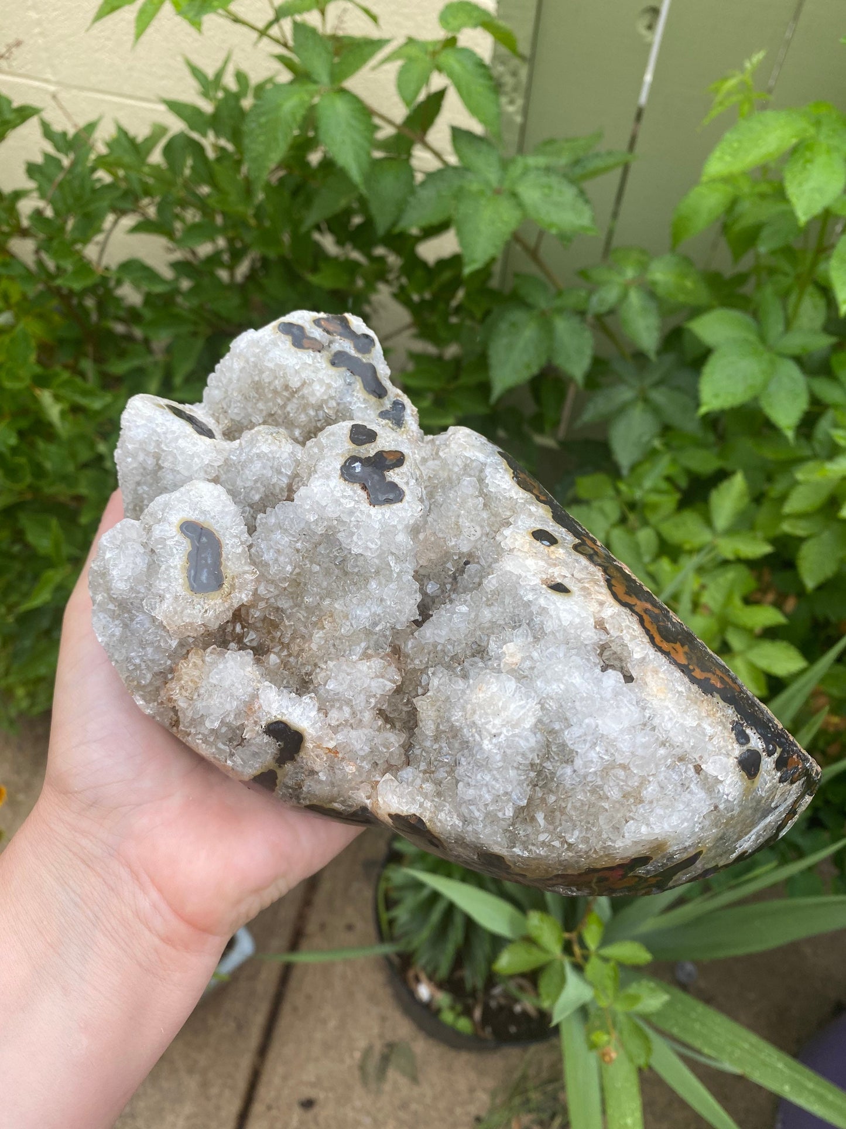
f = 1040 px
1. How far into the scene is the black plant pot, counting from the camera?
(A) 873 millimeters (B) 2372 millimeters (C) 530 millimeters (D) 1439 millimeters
(A) 873 millimeters
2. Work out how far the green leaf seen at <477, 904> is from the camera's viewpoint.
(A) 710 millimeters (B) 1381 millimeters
(A) 710 millimeters
